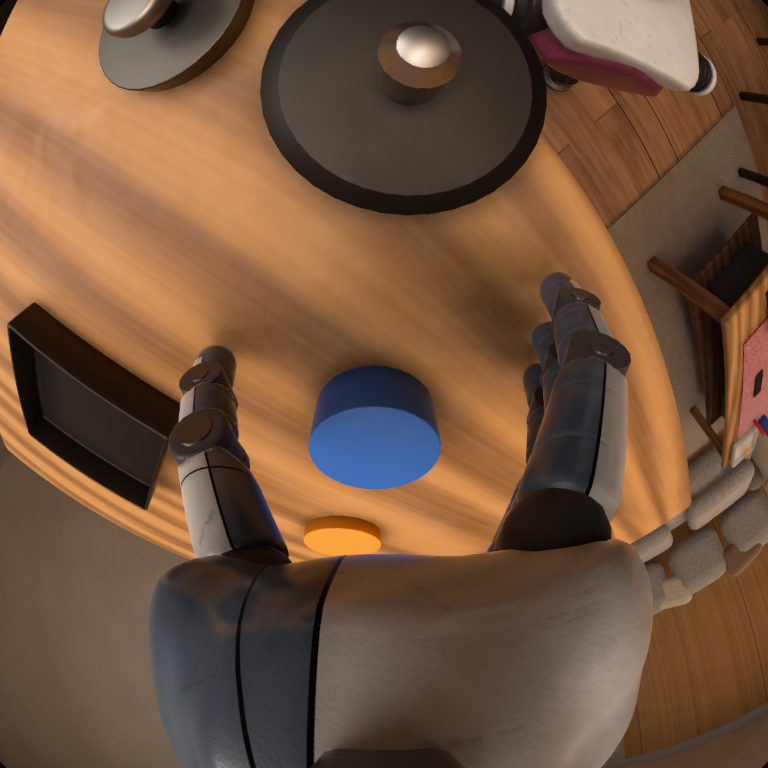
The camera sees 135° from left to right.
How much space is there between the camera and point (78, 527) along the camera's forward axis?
4.810ft

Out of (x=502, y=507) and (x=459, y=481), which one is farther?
(x=502, y=507)

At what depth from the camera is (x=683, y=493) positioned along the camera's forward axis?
30.7cm

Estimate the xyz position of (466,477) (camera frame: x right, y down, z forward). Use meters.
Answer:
(0.060, 0.068, 0.225)

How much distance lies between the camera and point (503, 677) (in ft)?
0.066

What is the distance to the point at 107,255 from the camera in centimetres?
11.2

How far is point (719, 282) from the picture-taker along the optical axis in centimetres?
64.6

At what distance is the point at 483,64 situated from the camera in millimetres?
65

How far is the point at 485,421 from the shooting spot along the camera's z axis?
188mm

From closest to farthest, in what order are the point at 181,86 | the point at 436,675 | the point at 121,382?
1. the point at 436,675
2. the point at 181,86
3. the point at 121,382

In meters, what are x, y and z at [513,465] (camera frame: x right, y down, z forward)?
(0.094, 0.059, 0.219)

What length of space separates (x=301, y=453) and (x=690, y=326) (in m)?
1.691

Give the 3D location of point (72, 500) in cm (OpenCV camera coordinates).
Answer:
(-236.4, 88.4, 153.7)

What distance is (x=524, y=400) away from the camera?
177 mm

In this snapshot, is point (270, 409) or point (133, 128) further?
point (270, 409)

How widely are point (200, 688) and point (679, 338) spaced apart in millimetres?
1735

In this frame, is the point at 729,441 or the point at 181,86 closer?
the point at 181,86

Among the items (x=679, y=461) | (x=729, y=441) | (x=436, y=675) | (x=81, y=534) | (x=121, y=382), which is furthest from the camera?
(x=81, y=534)

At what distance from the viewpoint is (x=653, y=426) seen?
0.661 feet

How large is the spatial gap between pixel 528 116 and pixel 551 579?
0.126 metres

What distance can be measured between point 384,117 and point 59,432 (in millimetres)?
341

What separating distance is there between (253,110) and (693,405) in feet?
7.599

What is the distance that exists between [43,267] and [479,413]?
0.282 m
